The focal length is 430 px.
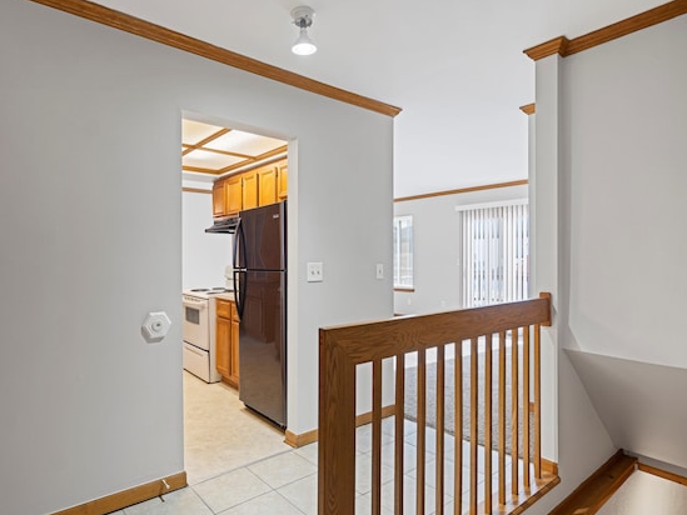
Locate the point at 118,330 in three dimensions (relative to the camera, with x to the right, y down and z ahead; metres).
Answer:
(-1.09, 0.35, 2.05)

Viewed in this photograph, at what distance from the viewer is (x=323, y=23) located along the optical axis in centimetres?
212

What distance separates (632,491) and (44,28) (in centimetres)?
420

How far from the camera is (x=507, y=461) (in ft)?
8.75

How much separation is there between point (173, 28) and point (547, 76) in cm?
206

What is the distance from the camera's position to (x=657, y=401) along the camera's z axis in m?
2.46

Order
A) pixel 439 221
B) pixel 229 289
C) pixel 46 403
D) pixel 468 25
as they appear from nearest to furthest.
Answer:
pixel 46 403 < pixel 468 25 < pixel 229 289 < pixel 439 221

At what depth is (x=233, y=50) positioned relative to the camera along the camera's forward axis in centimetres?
240

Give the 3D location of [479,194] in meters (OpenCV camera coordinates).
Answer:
(2.26, -1.05, 7.23)

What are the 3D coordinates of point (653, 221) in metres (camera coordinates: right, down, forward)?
(1.53, -0.18, 2.17)

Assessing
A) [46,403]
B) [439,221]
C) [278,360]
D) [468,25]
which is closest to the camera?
[46,403]

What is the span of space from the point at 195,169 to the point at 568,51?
3.49 meters

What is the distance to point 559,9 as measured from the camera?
6.79 ft

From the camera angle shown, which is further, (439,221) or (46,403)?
(439,221)

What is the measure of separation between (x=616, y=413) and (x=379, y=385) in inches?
82.6

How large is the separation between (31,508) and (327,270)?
196 cm

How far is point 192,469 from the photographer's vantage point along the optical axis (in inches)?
97.2

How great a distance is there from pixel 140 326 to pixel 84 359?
0.91 ft

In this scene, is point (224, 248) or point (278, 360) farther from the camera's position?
point (224, 248)

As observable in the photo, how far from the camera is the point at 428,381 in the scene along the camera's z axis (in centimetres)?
410

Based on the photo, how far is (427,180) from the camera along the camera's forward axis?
661 cm

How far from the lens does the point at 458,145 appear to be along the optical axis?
455 centimetres
